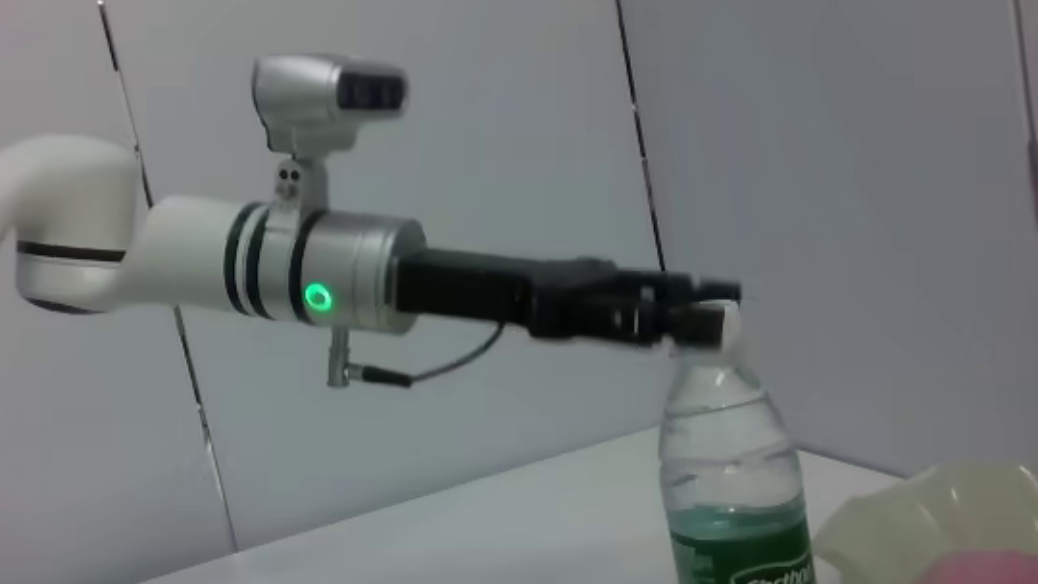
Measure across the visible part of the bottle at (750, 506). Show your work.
Actual size ≈ 5.8 cm
Endpoints: (667, 519), (802, 499)
Size in pixels = √((802 − 667)² + (519 − 499)²) = 136 px
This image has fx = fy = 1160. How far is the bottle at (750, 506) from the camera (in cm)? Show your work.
Depth = focal length × actual size ÷ size in pixels = 1160 × 5.8 ÷ 136 = 49.5 cm
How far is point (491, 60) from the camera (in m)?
0.93
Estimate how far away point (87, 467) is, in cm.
88.3
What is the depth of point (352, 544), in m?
0.87
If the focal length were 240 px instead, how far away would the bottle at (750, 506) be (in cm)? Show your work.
Depth = focal length × actual size ÷ size in pixels = 240 × 5.8 ÷ 136 = 10.2 cm
